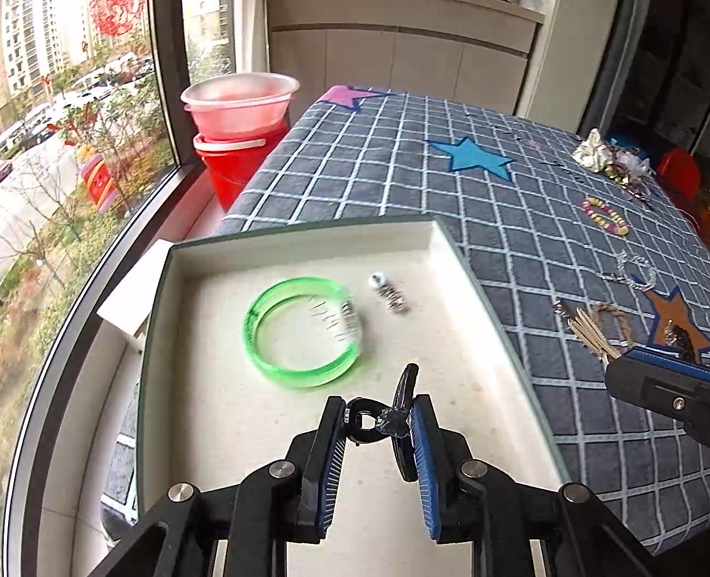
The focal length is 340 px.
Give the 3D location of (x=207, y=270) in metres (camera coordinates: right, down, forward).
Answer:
(-0.115, -0.016, 0.245)

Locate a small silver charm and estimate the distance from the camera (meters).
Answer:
[390,295], 0.239 meters

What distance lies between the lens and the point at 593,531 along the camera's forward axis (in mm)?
42

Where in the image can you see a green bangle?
(303, 330)

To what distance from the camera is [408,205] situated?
323 millimetres

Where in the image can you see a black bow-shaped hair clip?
(376, 423)

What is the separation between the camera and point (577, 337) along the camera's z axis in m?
0.23

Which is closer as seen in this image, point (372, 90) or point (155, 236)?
point (372, 90)

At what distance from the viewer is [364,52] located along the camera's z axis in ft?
3.91

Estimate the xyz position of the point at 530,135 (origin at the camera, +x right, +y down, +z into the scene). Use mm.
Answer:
(320, -296, 522)

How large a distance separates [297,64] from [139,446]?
5.131 ft

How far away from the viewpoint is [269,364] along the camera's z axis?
7.85 inches

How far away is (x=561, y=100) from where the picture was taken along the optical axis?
107.9 centimetres

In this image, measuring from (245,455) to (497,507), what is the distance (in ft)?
0.47

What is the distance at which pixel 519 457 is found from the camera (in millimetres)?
162

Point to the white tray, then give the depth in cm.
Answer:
(447, 252), 23.9 cm

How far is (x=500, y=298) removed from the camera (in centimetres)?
24.8

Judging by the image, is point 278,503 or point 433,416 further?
point 433,416

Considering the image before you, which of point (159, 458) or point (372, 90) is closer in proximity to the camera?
point (159, 458)

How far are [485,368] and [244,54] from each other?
153.8 cm

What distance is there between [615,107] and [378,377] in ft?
5.37
